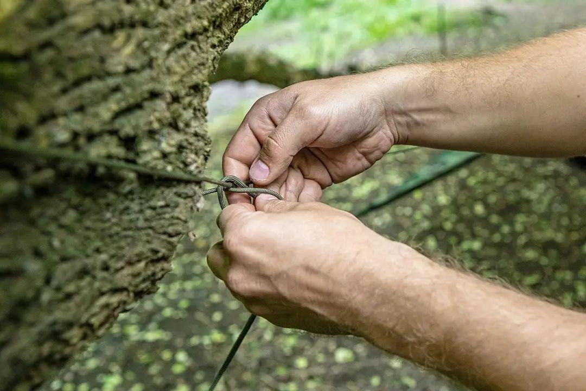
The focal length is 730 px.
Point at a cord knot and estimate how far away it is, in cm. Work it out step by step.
Pixel: (239, 189)
Edge pixels: (204, 190), (282, 196)
Span in pixels = √((282 − 204)² + (196 − 190)²) = 78 px
Physical span ≈ 4.8 cm
Depth = focal length × physical span / span in pixels = 730 × 4.8 / 78 = 44.9 cm
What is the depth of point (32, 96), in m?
0.30
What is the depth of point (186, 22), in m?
0.36
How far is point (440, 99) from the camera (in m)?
0.53
